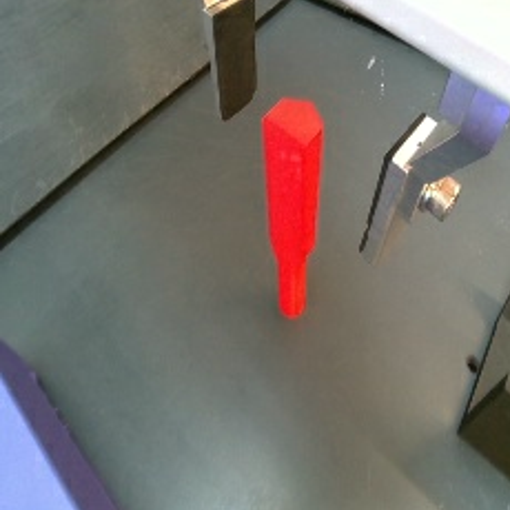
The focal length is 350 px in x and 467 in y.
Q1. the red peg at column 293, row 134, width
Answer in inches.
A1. Around 0.8 in

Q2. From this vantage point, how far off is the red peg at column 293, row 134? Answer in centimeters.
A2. Around 12.3 cm

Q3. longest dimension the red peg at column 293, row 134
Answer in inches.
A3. Around 3.9 in

